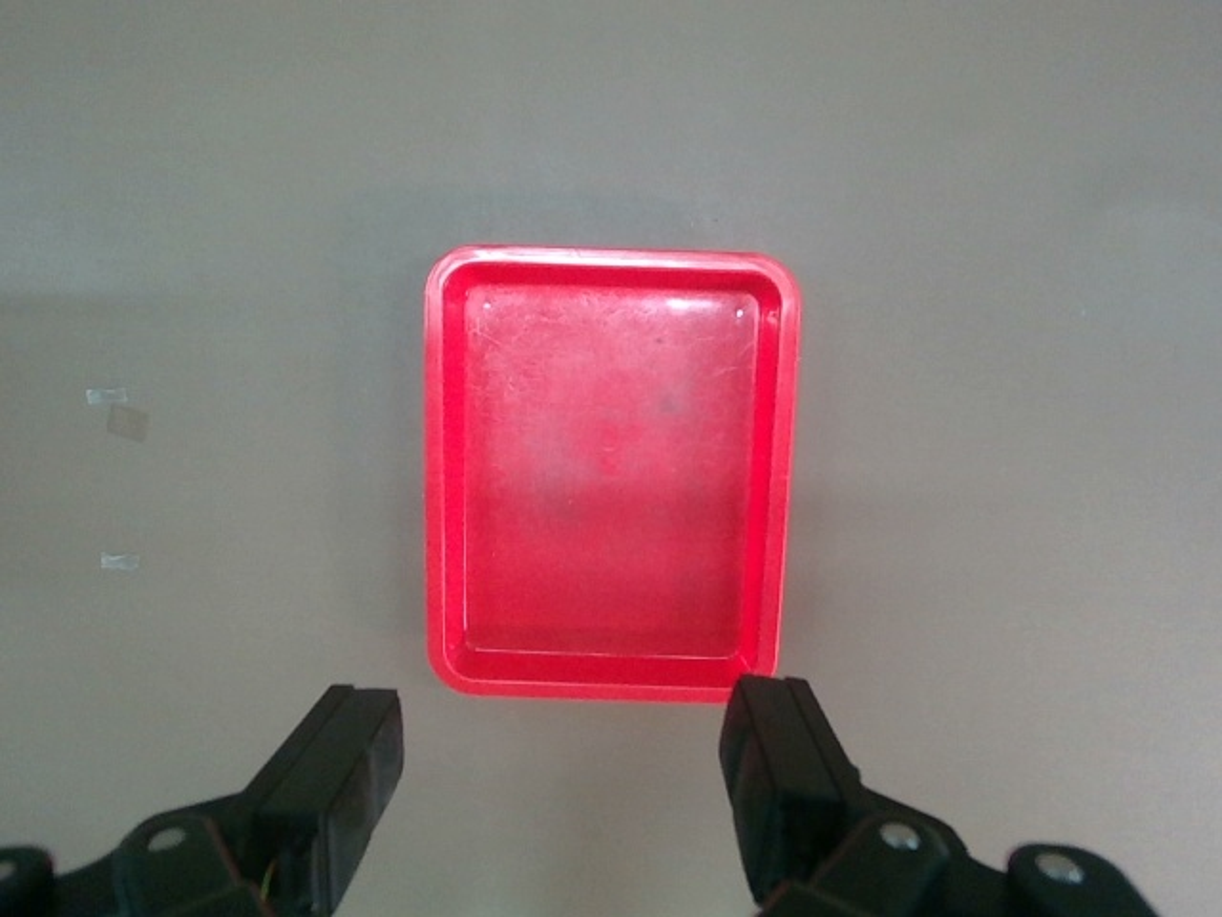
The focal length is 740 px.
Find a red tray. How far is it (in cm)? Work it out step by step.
Location: (608, 390)
Edges: (601, 698), (614, 252)
Apparent span = √((614 - 601)² + (698 - 252)²) = 446 px
True span ≈ 33.0 cm
Distance from the camera = focal length × true span / apparent span = 740 × 33.0 / 446 = 54.8 cm
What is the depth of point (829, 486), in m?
0.563
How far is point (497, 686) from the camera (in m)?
0.564
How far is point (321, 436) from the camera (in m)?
0.564
